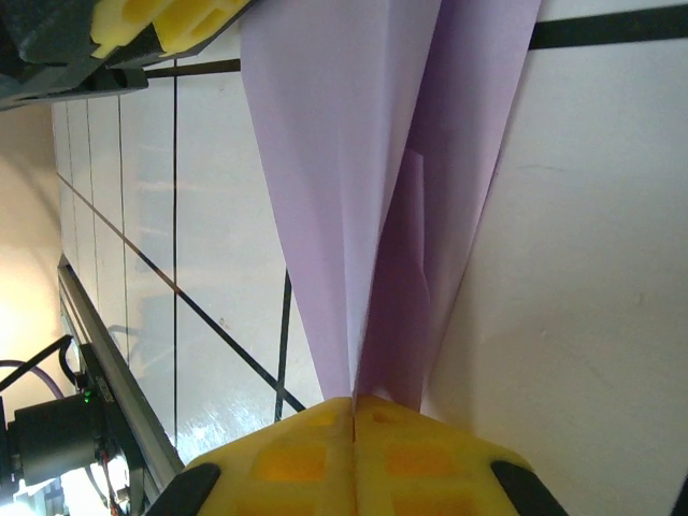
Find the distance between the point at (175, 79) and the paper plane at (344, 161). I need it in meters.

0.124

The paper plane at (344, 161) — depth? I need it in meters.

0.101

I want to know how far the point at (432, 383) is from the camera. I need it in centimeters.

8.9

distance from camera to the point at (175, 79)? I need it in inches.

7.2

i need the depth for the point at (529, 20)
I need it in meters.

0.066

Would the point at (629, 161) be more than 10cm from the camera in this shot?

no

